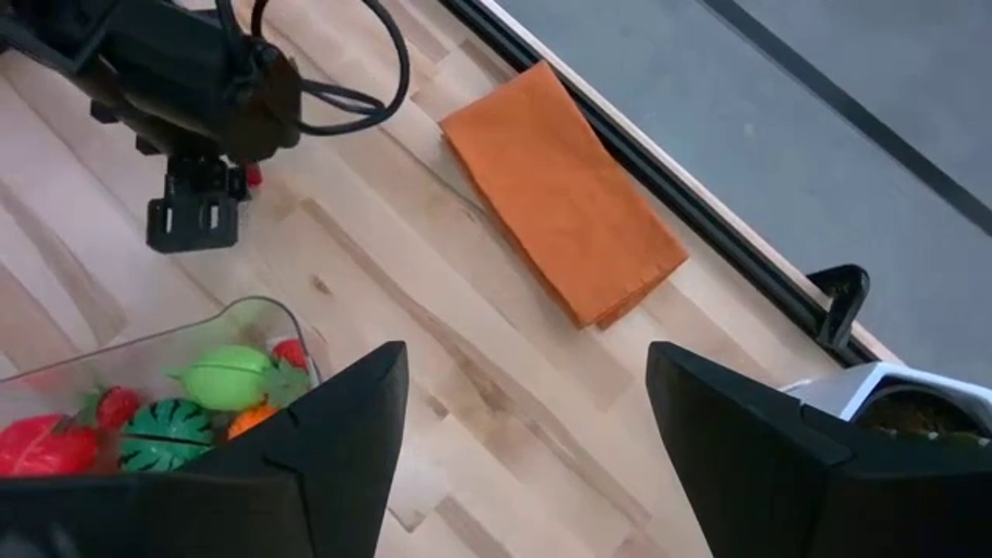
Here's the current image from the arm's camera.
Taking the red strawberry seen at (50,447) as reference, the orange cloth seen at (591,237) appears on the right side in the photo.
The vertical direction in the picture that takes the red strawberry seen at (50,447) to the orange cloth seen at (591,237) is up.
